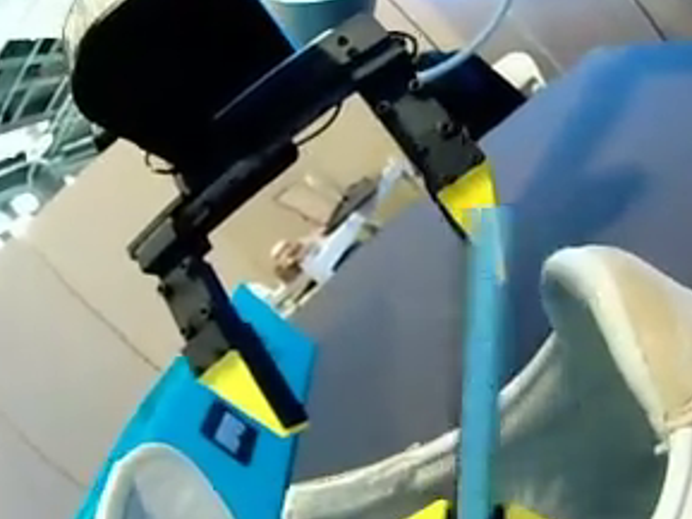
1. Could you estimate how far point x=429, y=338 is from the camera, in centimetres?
43.4 cm
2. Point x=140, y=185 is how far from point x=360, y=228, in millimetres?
1379 mm
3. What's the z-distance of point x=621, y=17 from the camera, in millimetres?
1680 mm
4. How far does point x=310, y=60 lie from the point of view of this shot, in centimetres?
17.9 cm
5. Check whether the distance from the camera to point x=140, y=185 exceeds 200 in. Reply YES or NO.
NO
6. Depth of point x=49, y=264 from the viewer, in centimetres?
216.5 cm
